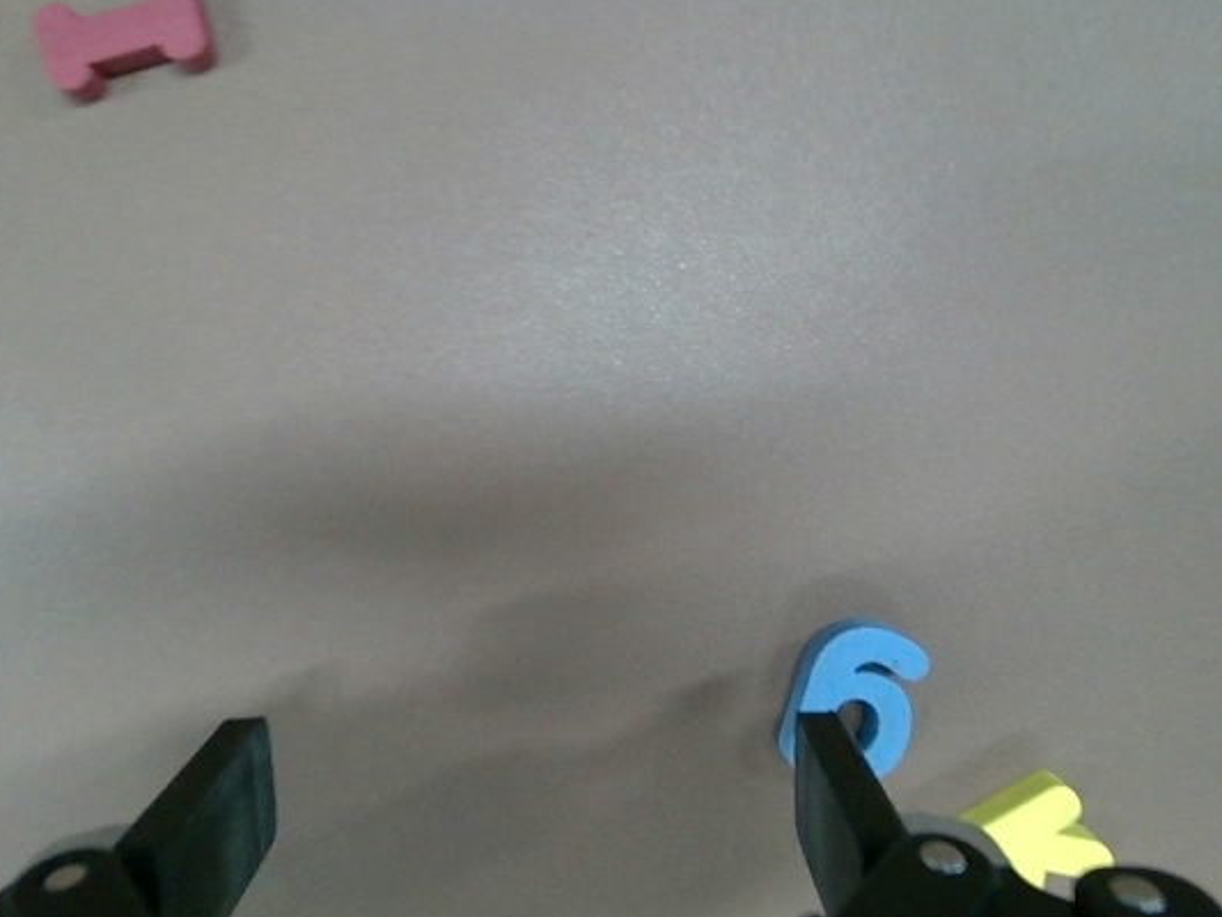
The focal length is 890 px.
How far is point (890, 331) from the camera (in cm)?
18.7
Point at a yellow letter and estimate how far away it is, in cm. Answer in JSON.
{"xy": [1037, 824], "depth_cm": 18.5}
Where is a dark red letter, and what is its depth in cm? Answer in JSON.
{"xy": [124, 35], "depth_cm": 17.3}
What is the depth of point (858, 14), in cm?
18.5
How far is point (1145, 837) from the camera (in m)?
0.193
